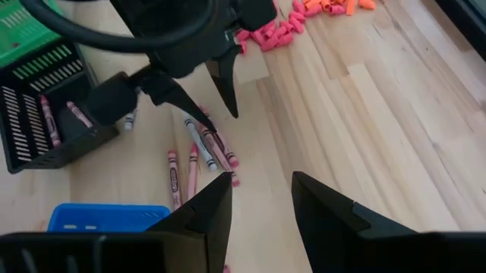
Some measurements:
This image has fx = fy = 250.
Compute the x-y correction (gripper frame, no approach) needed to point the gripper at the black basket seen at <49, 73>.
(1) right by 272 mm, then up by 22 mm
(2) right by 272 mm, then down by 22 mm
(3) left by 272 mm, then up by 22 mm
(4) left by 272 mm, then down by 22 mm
3
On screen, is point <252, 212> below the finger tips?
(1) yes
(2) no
1
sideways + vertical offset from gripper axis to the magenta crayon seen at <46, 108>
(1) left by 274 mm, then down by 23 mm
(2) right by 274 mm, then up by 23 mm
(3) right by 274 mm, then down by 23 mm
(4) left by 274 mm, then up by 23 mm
1
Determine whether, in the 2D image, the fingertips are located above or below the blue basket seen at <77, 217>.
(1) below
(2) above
2
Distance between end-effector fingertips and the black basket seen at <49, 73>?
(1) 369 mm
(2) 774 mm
1
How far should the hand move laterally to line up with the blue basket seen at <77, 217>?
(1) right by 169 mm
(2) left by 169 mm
2
